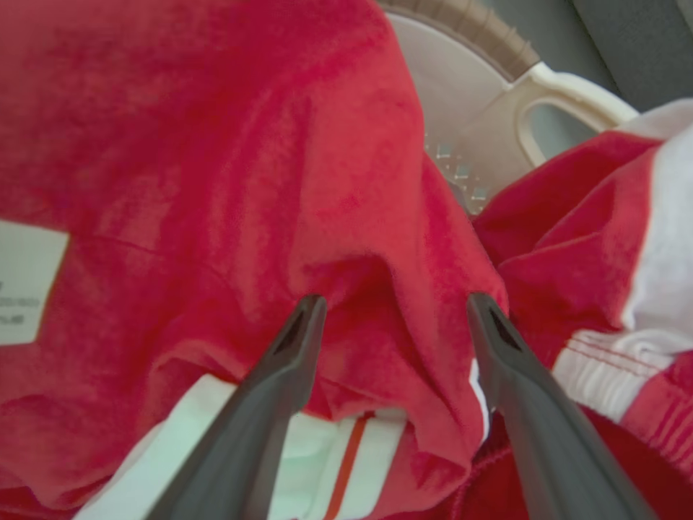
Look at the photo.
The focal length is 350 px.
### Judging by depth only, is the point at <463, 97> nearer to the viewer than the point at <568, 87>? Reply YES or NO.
NO

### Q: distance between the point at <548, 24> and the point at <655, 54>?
That's roughly 105 mm.

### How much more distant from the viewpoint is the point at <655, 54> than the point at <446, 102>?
My estimate is 94 mm.

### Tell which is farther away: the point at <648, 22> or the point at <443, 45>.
The point at <648, 22> is the more distant one.

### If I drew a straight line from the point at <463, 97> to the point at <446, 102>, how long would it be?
approx 8 mm

